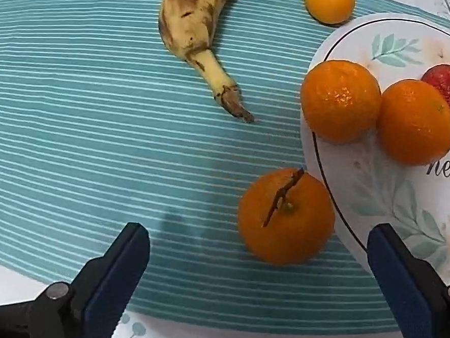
Which one is more distant from the lens: the plate or the stemmed orange? The plate.
How far apart are the plate at x=435, y=237 and the stemmed orange at x=286, y=217 in real space, point to point? Approx. 97 mm.
Would the stemmed orange make it through a 56 mm-wide passage? Yes.
